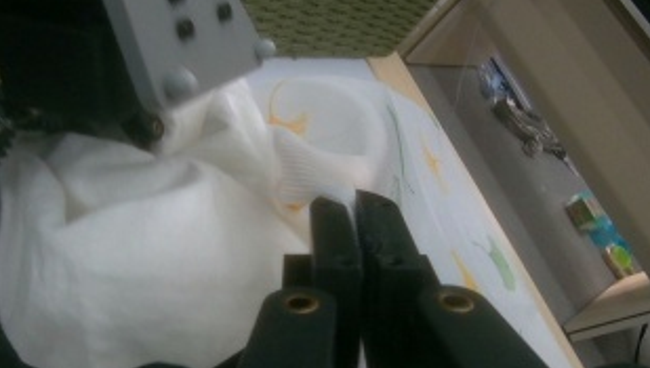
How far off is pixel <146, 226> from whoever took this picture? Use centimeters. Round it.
16 cm

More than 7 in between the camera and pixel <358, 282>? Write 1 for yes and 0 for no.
0

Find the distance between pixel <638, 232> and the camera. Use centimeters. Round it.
149 cm

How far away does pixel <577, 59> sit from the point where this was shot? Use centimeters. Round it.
148 cm

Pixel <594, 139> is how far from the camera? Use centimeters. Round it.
151 cm

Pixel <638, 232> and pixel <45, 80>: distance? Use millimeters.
1764 mm

